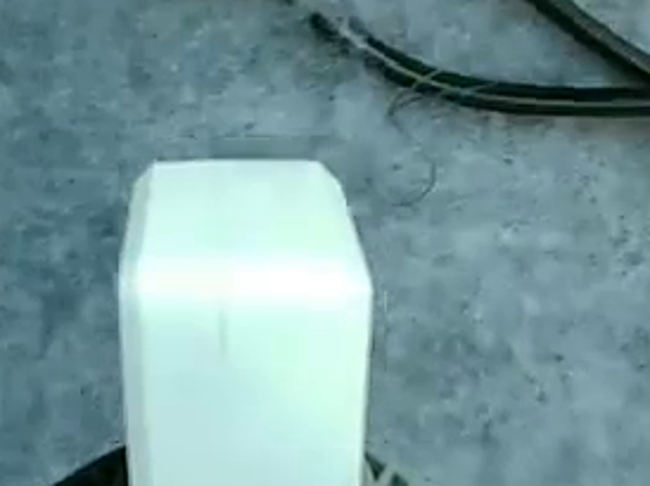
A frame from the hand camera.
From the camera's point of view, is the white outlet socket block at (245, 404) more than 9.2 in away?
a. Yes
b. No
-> b. No
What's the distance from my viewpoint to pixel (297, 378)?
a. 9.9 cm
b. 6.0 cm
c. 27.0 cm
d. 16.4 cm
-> a. 9.9 cm
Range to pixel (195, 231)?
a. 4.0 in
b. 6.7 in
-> a. 4.0 in
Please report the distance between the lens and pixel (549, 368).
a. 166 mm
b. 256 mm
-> a. 166 mm
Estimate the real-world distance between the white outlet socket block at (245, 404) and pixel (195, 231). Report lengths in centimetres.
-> 1.7 cm
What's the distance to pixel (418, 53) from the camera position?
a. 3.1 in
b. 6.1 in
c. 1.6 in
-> b. 6.1 in
